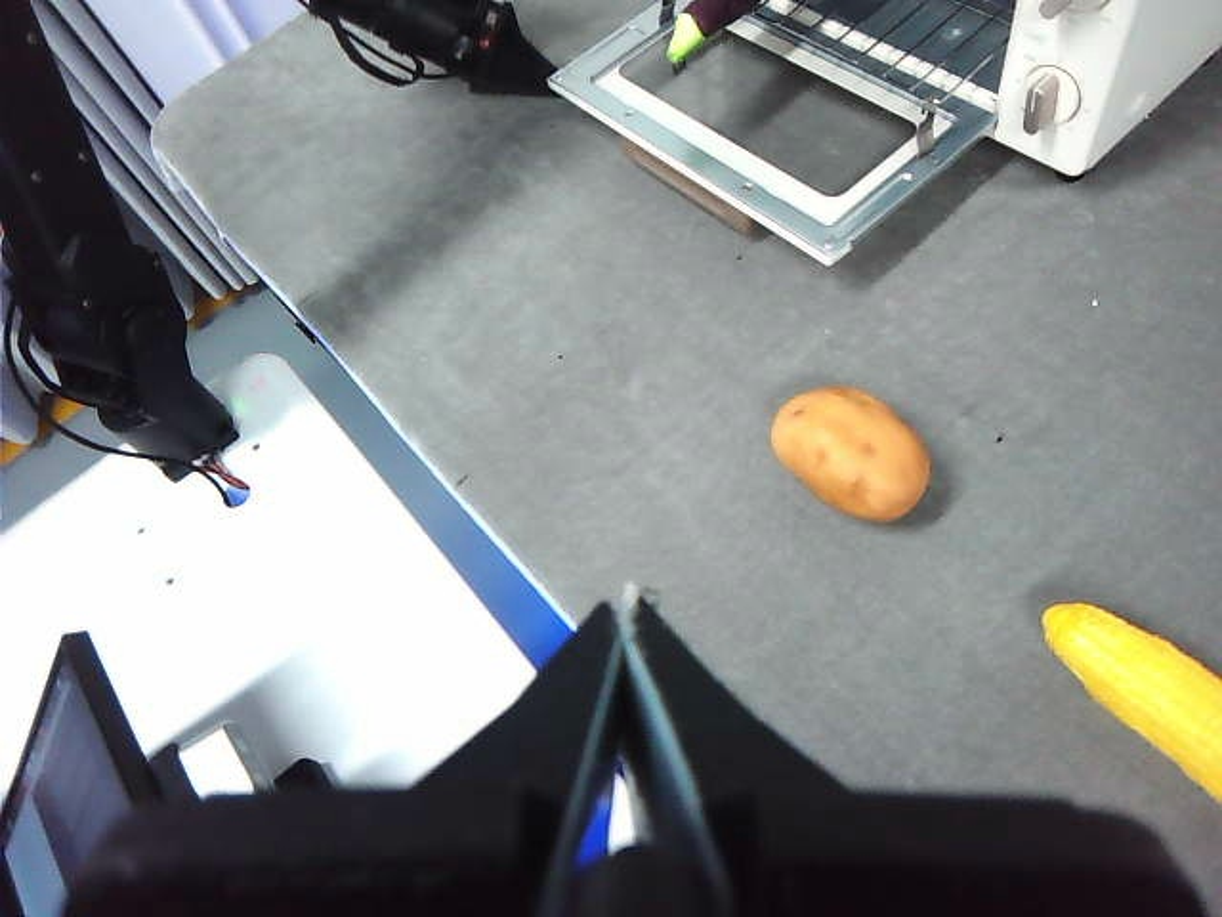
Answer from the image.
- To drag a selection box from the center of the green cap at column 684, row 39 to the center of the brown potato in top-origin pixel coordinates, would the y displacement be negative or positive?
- Positive
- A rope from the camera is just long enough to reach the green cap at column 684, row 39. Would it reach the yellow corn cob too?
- Yes
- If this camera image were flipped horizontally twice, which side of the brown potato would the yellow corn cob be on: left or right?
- Right
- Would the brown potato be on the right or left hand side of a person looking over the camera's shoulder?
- Right
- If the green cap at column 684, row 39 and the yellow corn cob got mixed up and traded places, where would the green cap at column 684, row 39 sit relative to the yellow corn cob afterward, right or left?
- Right
